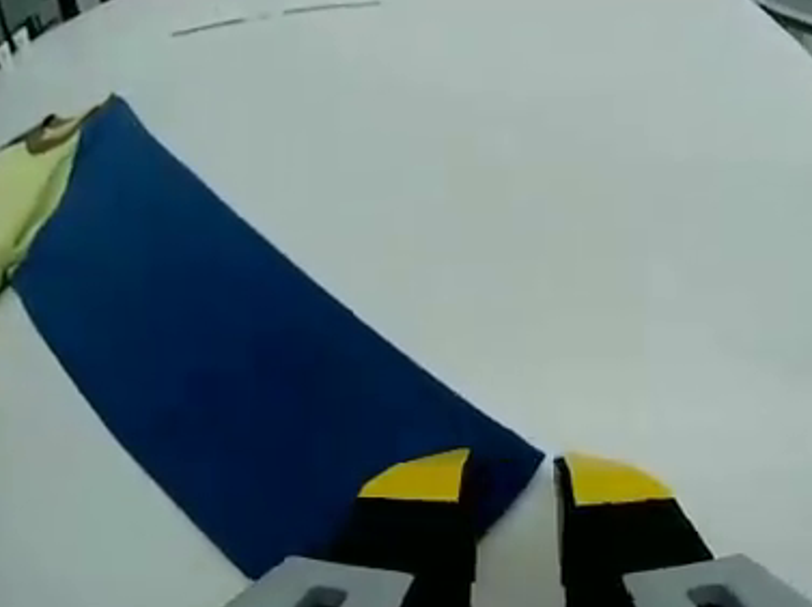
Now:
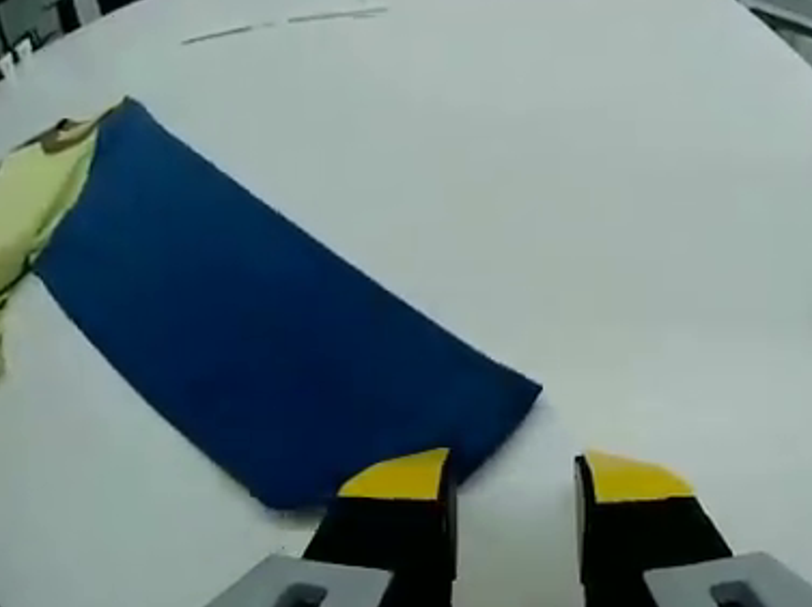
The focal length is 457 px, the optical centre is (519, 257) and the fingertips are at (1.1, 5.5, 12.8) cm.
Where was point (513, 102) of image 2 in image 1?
[510, 103]
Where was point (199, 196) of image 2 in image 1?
[175, 205]
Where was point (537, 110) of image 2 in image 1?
[535, 113]
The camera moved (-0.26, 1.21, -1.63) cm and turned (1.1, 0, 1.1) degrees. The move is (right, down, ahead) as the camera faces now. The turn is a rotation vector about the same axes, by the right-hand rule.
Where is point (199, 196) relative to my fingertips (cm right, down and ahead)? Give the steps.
Match in image 1: (175, 205)
Lens distortion: too large to triangulate
Depth by eye ≈ 20.4 cm
Right of the camera ≈ -17.5 cm
Down from the camera ≈ -3.3 cm
From the fingertips = (right, down, depth) − fingertips = (-17.5, -3.3, 20.4) − (1.1, 5.5, 12.8) = (-18.6, -8.8, 7.6) cm
If I closed now, would that point be between the fingertips? no
